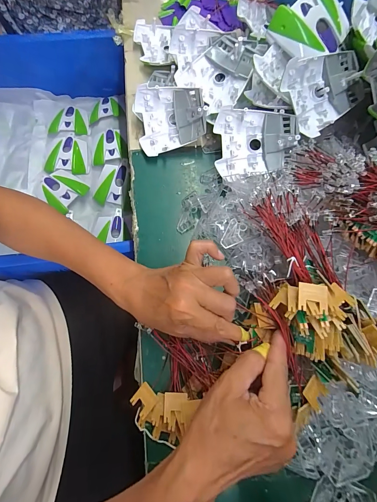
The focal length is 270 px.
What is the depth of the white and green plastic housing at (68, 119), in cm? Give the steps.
Opposite edges: (48, 127), (88, 127)
Physical size ≈ 10.1 cm
Size in pixels = 88 − 48 = 40 px
Distance = focal length × physical size / size in pixels = 270 × 10.1 / 40 = 68.2 cm
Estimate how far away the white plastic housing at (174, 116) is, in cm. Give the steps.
Opposite edges: (148, 84), (148, 157)
Physical size ≈ 11.0 cm
Size in pixels = 157 − 84 = 73 px
Distance = focal length × physical size / size in pixels = 270 × 11.0 / 73 = 40.7 cm
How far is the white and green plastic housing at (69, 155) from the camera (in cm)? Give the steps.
Opposite edges: (44, 163), (88, 163)
Physical size ≈ 10.3 cm
Size in pixels = 88 − 44 = 44 px
Distance = focal length × physical size / size in pixels = 270 × 10.3 / 44 = 63.2 cm
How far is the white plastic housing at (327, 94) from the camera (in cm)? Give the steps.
Opposite edges: (319, 55), (319, 136)
Physical size ≈ 11.1 cm
Size in pixels = 136 − 55 = 81 px
Distance = focal length × physical size / size in pixels = 270 × 11.1 / 81 = 37.0 cm
